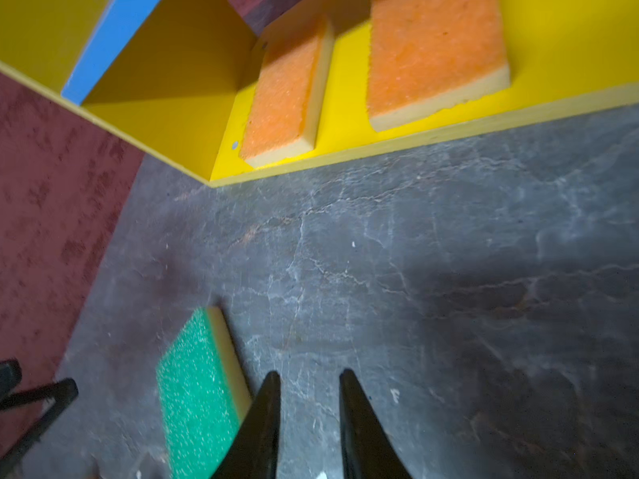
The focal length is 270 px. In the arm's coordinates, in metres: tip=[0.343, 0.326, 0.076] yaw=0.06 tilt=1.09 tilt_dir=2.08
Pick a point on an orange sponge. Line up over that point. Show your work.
Orange sponge: at (439, 55)
Going straight down, the gripper lands at: (379, 383)
Gap right in the picture ≈ 0.068 m
Gap up in the picture ≈ 0.143 m
Picture right, in the arm's axes = (cos(yaw), sin(yaw)) = (cos(0.06), sin(0.06)) = (0.998, 0.060)
Picture up, in the arm's axes = (-sin(yaw), cos(yaw)) = (-0.060, 0.998)
Move = gap right × picture right + gap up × picture up = 0.068 × (0.998, 0.060) + 0.143 × (-0.060, 0.998) = (0.059, 0.147) m
Goal = tip + move = (0.343, 0.326) + (0.059, 0.147) = (0.402, 0.473) m
Length of the move = √(0.059² + 0.147²) = 0.158 m
Lined up already (within 0.02 m)? 0.158 ≥ 0.02, so no
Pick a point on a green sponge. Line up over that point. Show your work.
Green sponge: at (202, 383)
Going straight down, the gripper lands at: (379, 383)
Gap right in the picture ≈ -0.126 m
Gap up in the picture ≈ 0.000 m
Picture right, in the arm's axes = (cos(yaw), sin(yaw)) = (cos(0.06), sin(0.06)) = (0.998, 0.060)
Picture up, in the arm's axes = (-sin(yaw), cos(yaw)) = (-0.060, 0.998)
Move = gap right × picture right + gap up × picture up = -0.126 × (0.998, 0.060) + 0.000 × (-0.060, 0.998) = (-0.126, -0.008) m
Goal = tip + move = (0.343, 0.326) + (-0.126, -0.008) = (0.217, 0.318) m
Length of the move = √((-0.126)² + (-0.008)²) = 0.126 m
Lined up already (within 0.02 m)? 0.126 ≥ 0.02, so no
